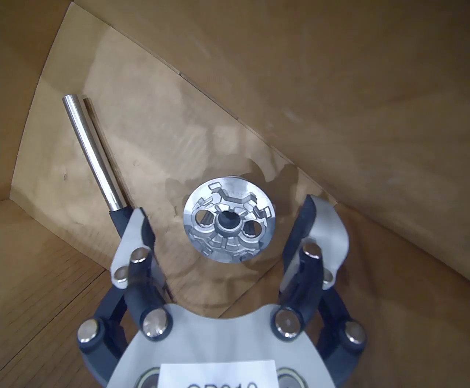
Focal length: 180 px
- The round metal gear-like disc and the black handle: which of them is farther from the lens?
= black handle
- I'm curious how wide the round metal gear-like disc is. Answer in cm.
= 6
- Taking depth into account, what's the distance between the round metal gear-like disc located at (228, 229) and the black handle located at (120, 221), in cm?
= 12
